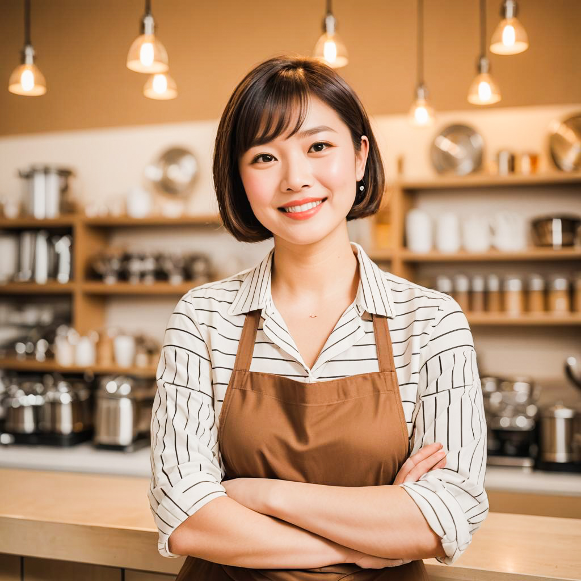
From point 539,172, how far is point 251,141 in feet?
9.81

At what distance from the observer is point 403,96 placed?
4.32m

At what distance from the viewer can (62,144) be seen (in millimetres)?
4875

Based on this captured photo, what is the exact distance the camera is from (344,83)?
132cm

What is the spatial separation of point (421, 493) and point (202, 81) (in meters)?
4.01

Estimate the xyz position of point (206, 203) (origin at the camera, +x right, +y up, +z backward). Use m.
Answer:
(-0.56, 0.58, -4.56)

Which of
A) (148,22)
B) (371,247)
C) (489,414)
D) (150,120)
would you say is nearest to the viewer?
(148,22)

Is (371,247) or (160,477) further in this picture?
(371,247)

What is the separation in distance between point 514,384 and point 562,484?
647mm

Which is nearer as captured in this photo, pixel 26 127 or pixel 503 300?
pixel 503 300

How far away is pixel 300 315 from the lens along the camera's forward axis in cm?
137

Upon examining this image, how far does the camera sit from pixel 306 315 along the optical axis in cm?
137

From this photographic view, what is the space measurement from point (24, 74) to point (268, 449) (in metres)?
2.26

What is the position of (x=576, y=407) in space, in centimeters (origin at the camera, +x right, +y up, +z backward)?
(141, -57, -337)

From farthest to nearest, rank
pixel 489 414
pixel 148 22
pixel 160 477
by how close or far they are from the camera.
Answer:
pixel 489 414
pixel 148 22
pixel 160 477

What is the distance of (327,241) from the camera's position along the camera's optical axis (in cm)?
135

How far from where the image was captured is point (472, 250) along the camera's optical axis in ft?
12.8

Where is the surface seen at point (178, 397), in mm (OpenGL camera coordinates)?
(-209, -200, -1277)

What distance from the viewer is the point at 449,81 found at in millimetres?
4258

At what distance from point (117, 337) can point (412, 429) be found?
3.25m

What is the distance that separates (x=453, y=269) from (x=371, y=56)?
4.77ft

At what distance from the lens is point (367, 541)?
3.75 ft

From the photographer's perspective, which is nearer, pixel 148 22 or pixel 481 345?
pixel 148 22
